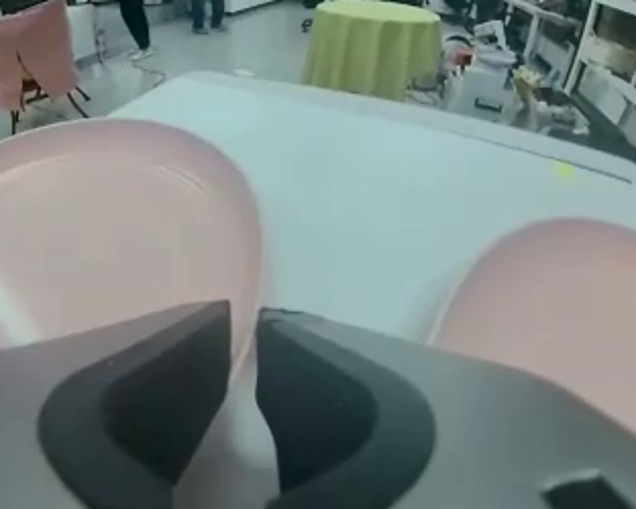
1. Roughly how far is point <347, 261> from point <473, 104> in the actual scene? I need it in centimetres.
198.0 cm or so.
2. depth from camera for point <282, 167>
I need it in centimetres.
Close to 22.9 cm.
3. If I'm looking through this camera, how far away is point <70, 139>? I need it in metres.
0.139 m from the camera.
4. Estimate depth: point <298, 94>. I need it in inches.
Its depth is about 12.4 in.
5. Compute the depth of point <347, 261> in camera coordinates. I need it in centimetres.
That's 18.3 cm.
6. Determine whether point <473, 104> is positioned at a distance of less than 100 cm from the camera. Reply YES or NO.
NO
